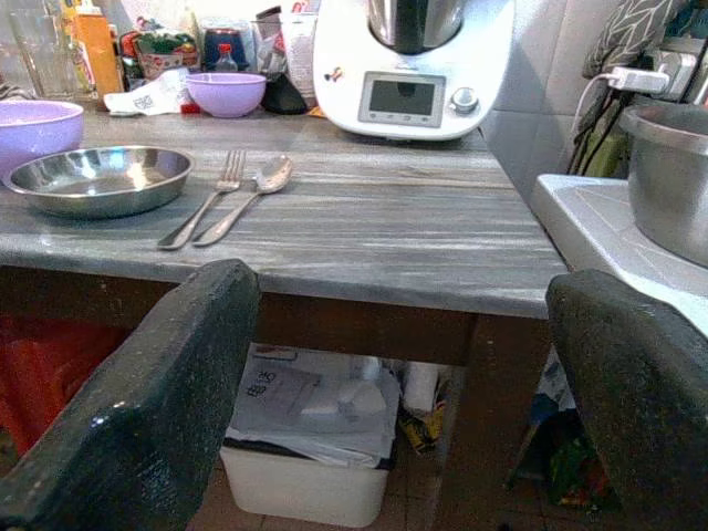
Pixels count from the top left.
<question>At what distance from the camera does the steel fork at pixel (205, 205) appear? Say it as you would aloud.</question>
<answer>forty-two centimetres</answer>
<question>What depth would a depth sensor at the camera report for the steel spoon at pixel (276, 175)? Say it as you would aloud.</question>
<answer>forty-seven centimetres</answer>
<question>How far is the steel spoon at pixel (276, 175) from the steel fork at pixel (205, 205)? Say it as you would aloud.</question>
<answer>eight centimetres</answer>
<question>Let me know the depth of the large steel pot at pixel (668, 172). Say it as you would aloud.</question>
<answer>thirty-seven centimetres</answer>
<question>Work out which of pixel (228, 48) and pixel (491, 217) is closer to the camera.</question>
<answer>pixel (491, 217)</answer>
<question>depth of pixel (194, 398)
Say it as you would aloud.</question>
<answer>seven centimetres</answer>
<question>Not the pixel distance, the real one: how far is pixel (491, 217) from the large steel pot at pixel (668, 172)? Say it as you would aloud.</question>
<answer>fourteen centimetres</answer>
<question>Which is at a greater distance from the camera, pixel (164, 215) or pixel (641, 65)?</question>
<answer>pixel (641, 65)</answer>
